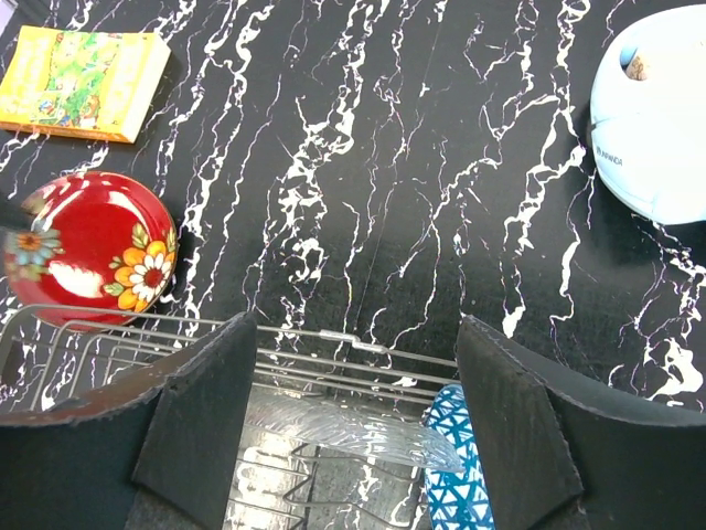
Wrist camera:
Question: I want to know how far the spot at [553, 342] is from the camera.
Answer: Maybe 34.4cm.

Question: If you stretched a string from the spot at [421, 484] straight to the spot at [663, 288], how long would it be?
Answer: Just about 24.5cm.

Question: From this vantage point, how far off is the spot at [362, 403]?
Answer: It's 35.8cm away.

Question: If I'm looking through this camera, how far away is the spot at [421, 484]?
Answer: The camera is 33.2cm from the spot at [421, 484].

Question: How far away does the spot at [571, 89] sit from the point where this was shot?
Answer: Estimated at 40.4cm.

